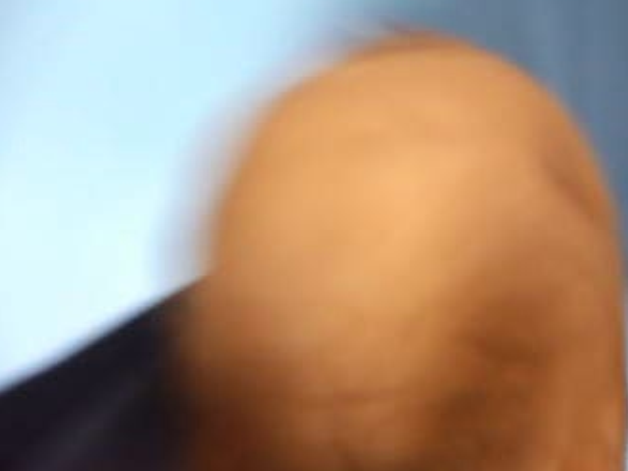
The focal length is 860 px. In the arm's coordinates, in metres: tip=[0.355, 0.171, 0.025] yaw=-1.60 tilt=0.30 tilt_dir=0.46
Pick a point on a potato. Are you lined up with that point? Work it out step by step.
Potato: at (406, 200)
Where the gripper would land: (439, 286)
Gap right in the image ≈ 0.001 m
Gap up in the image ≈ 0.022 m
Image right, in the arm's axes = (cos(yaw), sin(yaw)) = (cos(-1.60), sin(-1.60)) = (-0.029, -1.000)
Image up, in the arm's axes = (-sin(yaw), cos(yaw)) = (1.000, -0.029)
Move = gap right · image right + gap up · image up = 0.001 · (-0.029, -1.000) + 0.022 · (1.000, -0.029) = (0.022, -0.002) m
New position = tip + move = (0.355, 0.171) + (0.022, -0.002) = (0.377, 0.169) m
Length of the move = √(0.022² + (-0.002)²) = 0.022 m
Lined up (within 0.02 m)? 0.022 ≥ 0.02, so no
